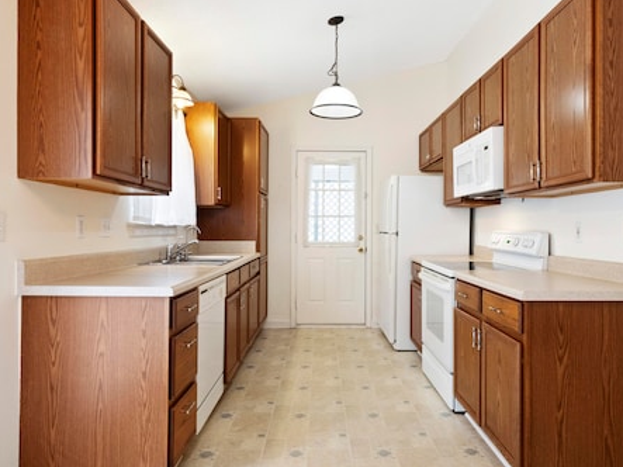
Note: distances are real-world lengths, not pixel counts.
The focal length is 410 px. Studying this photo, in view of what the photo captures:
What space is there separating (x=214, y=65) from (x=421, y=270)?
2465 millimetres

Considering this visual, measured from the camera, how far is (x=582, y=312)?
1620mm

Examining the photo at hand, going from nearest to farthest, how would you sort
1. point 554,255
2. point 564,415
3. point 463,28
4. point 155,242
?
point 564,415 < point 554,255 < point 155,242 < point 463,28

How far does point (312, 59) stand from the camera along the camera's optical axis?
376 centimetres

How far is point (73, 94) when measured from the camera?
172cm

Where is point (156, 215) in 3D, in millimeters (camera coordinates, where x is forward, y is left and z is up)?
(3038, 1118, 129)

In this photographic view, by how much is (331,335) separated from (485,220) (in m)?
2.01

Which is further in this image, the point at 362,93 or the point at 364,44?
the point at 362,93

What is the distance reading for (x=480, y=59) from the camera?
3566 mm

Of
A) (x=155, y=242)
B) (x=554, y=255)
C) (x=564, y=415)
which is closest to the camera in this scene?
(x=564, y=415)

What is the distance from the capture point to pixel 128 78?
77.9 inches

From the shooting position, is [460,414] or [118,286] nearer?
[118,286]

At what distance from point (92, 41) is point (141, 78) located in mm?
394

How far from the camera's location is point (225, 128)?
4.07m

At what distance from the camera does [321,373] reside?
10.7 feet

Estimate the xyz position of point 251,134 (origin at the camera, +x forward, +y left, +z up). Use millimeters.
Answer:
(4196, 607, 1016)

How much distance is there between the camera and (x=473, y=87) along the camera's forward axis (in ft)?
9.54

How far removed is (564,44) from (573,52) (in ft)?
0.29

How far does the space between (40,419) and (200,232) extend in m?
2.54

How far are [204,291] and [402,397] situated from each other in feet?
5.09

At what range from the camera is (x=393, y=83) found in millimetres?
4653

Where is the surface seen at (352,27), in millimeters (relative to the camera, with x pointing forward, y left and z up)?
(3297, -342, 1688)

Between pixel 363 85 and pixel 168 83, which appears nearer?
pixel 168 83
